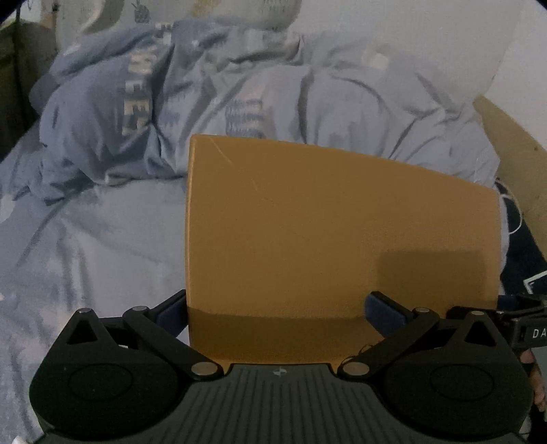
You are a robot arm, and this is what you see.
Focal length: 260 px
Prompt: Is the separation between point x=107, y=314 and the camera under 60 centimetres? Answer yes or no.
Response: Yes.

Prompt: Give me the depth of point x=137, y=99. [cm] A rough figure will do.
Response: 41 centimetres.

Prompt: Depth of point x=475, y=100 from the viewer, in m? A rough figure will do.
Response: 0.87 metres.

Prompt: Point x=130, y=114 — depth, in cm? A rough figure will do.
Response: 41 centimetres.

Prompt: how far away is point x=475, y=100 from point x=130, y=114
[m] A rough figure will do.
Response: 1.42 metres.

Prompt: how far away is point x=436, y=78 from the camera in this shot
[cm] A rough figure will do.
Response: 63 centimetres.

